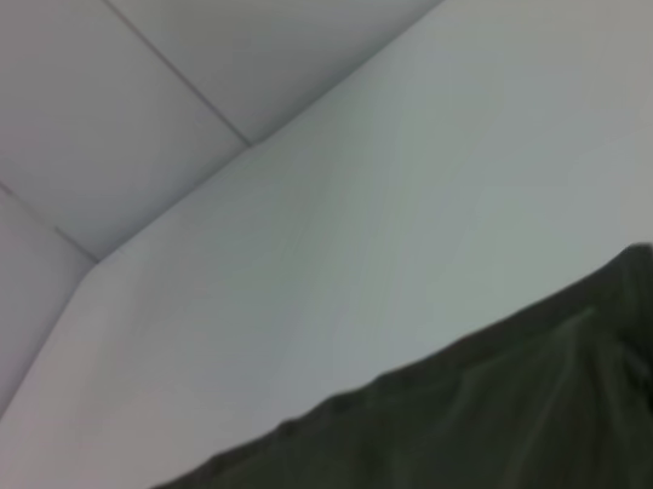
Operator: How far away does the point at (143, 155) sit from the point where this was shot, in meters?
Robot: 1.074 meters or so.
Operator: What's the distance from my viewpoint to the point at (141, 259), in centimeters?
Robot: 104.5 centimeters or so.
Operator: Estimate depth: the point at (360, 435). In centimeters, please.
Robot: Close to 40.9 centimeters.
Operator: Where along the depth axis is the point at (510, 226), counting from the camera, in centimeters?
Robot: 44.6 centimeters.
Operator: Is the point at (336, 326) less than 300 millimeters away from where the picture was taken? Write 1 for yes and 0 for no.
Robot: 0
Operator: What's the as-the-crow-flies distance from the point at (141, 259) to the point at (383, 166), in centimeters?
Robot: The distance is about 51.0 centimeters.
